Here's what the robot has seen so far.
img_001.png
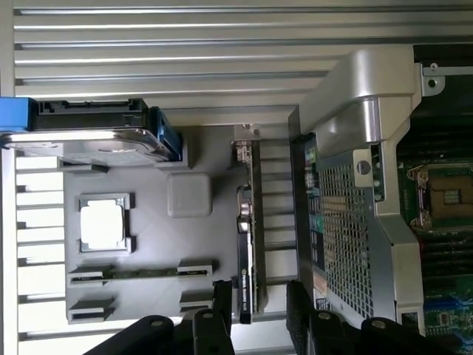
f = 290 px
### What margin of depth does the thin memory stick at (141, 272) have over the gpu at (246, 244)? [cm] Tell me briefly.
Roughly 6.2 centimeters.

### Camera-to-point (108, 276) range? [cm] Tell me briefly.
Close to 30.0 centimeters.

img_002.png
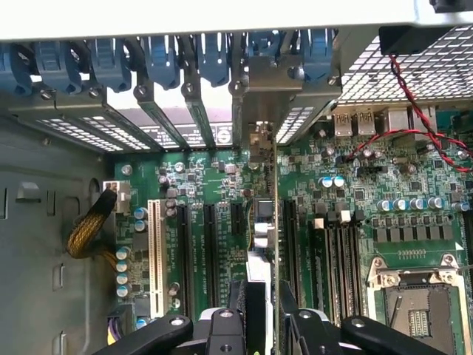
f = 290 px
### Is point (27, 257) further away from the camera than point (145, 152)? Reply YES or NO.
NO

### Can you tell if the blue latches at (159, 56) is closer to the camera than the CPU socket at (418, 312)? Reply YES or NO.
YES

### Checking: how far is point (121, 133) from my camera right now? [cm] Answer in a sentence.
I'd estimate 17.3 centimeters.

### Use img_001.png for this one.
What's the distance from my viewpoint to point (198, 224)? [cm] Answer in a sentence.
It's 32.5 centimeters away.

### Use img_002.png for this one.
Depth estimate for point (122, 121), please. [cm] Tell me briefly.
Maybe 15.0 centimeters.

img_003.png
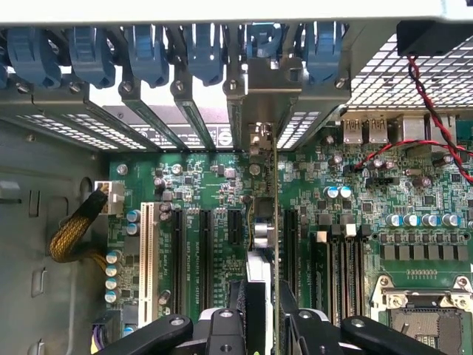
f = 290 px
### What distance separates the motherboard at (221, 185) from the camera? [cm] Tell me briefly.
21.9 centimeters.

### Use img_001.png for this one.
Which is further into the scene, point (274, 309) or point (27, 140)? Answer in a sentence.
That would be point (274, 309).

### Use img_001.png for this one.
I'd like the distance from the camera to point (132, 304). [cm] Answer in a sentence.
It's about 31.7 centimeters away.

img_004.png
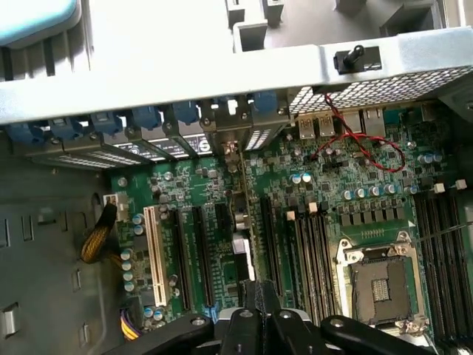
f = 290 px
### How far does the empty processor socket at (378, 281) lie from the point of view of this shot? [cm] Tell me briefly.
Estimated at 26.6 centimeters.

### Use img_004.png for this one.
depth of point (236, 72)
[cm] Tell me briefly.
11.7 centimeters from the camera.

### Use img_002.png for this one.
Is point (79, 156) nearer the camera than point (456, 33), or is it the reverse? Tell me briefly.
Going with point (456, 33).

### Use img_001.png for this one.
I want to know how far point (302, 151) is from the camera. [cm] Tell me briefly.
Estimated at 32.1 centimeters.

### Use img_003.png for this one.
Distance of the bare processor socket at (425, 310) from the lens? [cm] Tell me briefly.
Estimated at 20.6 centimeters.

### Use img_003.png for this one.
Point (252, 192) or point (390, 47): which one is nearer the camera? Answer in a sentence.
It looks like point (390, 47) is nearer.

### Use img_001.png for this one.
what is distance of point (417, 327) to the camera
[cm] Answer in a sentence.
That's 16.6 centimeters.

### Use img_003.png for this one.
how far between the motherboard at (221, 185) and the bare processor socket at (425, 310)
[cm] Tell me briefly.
About 17.2 centimeters, straight-line.

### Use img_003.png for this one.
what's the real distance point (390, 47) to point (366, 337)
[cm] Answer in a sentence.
They're about 10.5 centimeters apart.

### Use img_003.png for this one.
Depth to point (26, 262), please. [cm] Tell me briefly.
Around 14.8 centimeters.

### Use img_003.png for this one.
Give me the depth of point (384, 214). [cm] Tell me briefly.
Looks like 21.4 centimeters.

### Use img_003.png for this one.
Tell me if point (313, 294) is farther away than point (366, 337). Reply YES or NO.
YES

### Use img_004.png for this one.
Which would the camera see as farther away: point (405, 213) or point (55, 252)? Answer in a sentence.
It would be point (405, 213).

